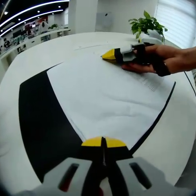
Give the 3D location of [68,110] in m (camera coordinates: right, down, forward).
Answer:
(-0.055, 0.024, 0.151)

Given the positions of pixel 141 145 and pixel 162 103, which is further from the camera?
pixel 162 103

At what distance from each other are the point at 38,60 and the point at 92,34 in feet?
2.261

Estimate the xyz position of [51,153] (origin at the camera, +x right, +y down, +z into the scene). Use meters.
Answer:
(-0.076, 0.087, 0.101)

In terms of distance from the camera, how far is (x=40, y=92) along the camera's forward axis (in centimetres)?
18.1

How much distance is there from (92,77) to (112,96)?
0.075m

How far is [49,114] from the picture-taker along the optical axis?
0.479 feet

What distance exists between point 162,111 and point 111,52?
204mm

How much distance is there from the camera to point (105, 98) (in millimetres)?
170

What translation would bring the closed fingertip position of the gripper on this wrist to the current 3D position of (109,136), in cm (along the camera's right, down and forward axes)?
(0.7, 0.1, 0.7)

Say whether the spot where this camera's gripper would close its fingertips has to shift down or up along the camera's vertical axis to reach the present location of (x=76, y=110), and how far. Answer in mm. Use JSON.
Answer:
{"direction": "up", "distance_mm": 35}

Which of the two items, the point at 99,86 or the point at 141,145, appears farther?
the point at 99,86

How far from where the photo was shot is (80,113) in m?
0.148

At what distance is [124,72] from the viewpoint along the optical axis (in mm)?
227

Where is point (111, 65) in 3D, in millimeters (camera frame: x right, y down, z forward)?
(40, -102, 251)

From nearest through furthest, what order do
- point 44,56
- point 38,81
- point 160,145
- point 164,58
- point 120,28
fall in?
point 160,145
point 164,58
point 38,81
point 44,56
point 120,28

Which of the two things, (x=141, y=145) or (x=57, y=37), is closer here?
(x=141, y=145)

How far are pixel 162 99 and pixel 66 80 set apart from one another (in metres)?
0.245

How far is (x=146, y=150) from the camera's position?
0.108 metres

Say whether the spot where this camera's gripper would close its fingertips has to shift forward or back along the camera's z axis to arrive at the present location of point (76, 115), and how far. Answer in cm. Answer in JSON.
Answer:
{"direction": "forward", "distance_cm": 3.0}

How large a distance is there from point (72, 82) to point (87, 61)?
11.2cm

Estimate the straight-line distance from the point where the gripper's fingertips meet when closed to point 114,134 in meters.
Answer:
0.018

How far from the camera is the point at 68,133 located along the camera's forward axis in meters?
0.126

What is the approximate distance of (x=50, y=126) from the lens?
0.131m

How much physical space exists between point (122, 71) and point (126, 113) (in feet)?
0.443

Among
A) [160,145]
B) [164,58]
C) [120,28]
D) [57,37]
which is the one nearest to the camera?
[160,145]

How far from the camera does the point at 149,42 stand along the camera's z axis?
0.161m
